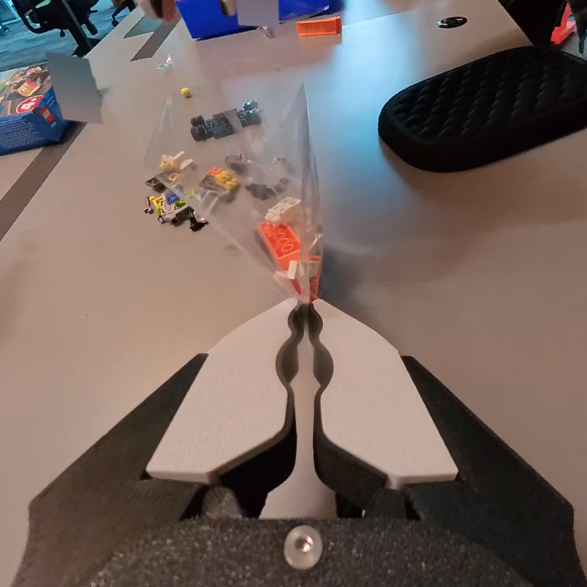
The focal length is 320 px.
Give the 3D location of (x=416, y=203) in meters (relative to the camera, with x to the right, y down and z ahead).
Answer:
(0.099, -0.070, 0.262)

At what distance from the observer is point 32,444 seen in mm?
203

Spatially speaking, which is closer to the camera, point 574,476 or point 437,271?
point 574,476

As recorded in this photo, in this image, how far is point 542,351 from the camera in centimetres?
16.9

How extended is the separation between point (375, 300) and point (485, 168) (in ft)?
0.518

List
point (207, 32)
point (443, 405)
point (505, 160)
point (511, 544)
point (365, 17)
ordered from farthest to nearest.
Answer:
point (207, 32), point (365, 17), point (505, 160), point (443, 405), point (511, 544)

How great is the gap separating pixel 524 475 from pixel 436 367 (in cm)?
12.4

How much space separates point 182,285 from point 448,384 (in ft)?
0.673

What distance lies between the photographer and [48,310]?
10.95 inches

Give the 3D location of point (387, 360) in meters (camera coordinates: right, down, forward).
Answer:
(0.028, 0.020, 0.090)

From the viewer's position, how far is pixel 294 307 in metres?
0.118

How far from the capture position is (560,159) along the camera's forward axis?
256mm

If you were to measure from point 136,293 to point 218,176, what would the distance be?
0.448 feet

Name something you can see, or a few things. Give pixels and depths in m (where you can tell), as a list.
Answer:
- blue lego box (5, 122): 0.463 m
- orange brick (281, 241): 0.099 m
- bench (464, 314): 0.193 m
- clear bag (258, 193)

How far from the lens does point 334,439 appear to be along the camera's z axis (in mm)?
67

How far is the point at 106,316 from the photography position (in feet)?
0.850

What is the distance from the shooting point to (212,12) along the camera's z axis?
2.020 feet

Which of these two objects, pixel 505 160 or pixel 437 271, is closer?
pixel 437 271
